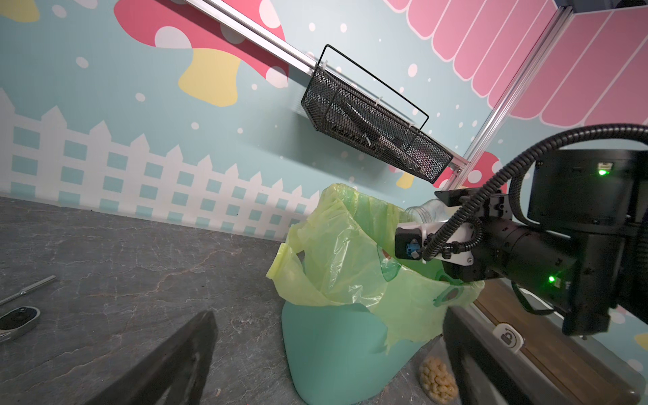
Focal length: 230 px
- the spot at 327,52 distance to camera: 51.0cm.
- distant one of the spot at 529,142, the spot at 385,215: The spot at 529,142.
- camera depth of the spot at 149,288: 36.3cm.
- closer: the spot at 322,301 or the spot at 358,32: The spot at 322,301.
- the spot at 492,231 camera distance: 25.6cm.
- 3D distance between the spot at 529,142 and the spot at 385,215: 63.3cm.
